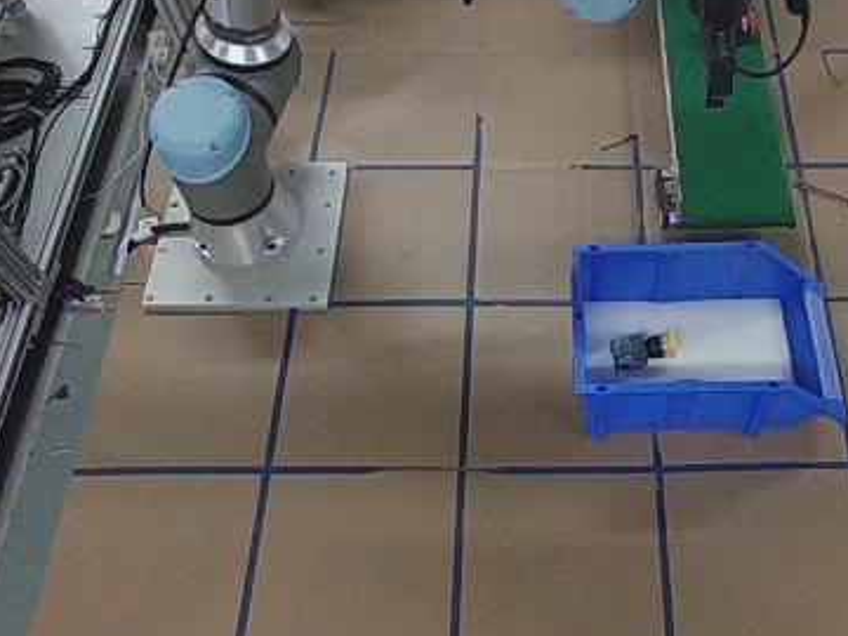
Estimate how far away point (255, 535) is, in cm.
102.6
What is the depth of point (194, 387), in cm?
111.8
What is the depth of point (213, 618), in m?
0.977
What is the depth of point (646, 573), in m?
0.999
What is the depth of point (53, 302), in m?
2.035
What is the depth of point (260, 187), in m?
1.109
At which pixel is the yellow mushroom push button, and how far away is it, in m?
(630, 352), 1.079 m
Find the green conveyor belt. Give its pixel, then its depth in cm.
(731, 161), 121.2 cm
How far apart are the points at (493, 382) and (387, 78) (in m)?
0.578
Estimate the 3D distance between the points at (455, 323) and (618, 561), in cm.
38.0
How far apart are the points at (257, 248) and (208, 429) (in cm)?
25.3
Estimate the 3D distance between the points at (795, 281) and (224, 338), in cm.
75.1
